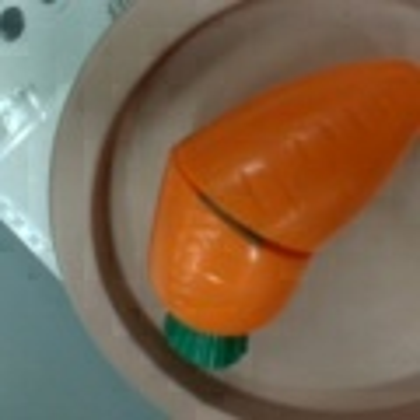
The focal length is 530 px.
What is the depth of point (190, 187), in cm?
9.6
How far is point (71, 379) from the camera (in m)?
0.211
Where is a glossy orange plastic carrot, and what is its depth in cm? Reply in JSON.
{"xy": [246, 201], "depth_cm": 9.2}
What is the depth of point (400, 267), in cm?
13.4
